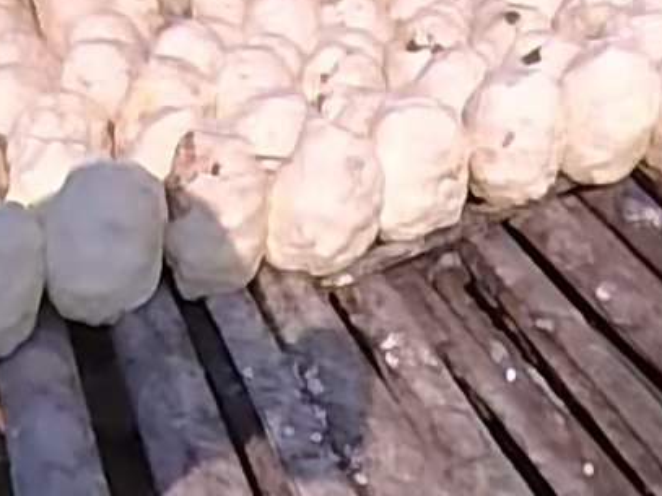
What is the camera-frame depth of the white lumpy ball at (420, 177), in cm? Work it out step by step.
Edges: (412, 95), (423, 236)
Real size across the line of sight ≈ 10.7 cm
Apparent size = √((423 - 412)² + (236 - 95)²) = 141 px
Focal length ≈ 1150 px
Distance from the camera = focal length · real size / apparent size = 1150 · 10.7 / 141 = 87.3 cm
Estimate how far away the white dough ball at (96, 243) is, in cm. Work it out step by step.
Edges: (103, 159), (103, 324)
Real size across the line of sight ≈ 11.2 cm
Apparent size = 324 - 159 = 165 px
Distance from the camera = focal length · real size / apparent size = 1150 · 11.2 / 165 = 78.1 cm
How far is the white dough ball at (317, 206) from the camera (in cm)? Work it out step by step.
Edges: (323, 118), (323, 275)
Real size across the line of sight ≈ 11.5 cm
Apparent size = 275 - 118 = 157 px
Distance from the camera = focal length · real size / apparent size = 1150 · 11.5 / 157 = 84.2 cm
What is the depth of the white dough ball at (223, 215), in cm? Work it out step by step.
Edges: (211, 128), (210, 295)
Real size across the line of sight ≈ 11.9 cm
Apparent size = √((211 - 210)² + (295 - 128)²) = 167 px
Distance from the camera = focal length · real size / apparent size = 1150 · 11.9 / 167 = 81.9 cm
